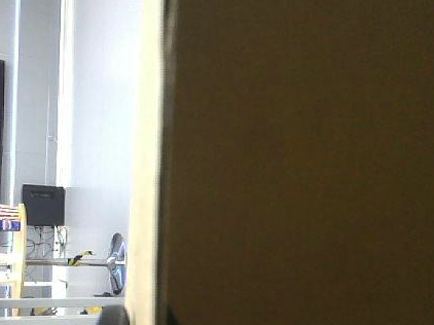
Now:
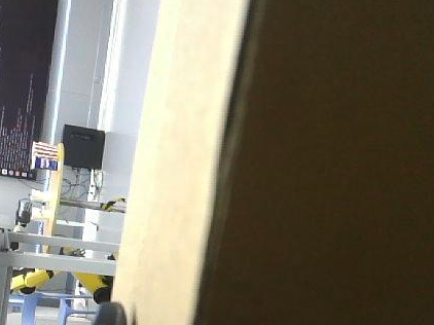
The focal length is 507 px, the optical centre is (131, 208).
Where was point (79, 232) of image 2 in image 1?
[48, 292]
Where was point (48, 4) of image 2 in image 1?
out of view
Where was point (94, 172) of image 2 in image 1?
[57, 228]
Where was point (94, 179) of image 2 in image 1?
[57, 236]
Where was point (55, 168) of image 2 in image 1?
[17, 228]
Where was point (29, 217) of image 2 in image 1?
out of view
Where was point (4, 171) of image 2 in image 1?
out of view
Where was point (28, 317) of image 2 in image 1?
out of view
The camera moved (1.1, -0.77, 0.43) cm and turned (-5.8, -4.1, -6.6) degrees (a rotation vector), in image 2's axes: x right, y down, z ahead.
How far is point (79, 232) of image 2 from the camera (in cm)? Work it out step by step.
Match in image 1: (48, 292)
Lens distortion: small
Without the rotation = (48, 292) rotated by (5.8, 4.1, 6.6) degrees = (80, 232)
Parallax in x = 80 − 79 = 1 px, too small to triangulate
Depth by eye ≈ 567.7 cm
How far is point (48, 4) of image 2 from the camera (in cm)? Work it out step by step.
Match in image 1: out of view, so can't triangulate
Depth by eye ≈ 605.4 cm
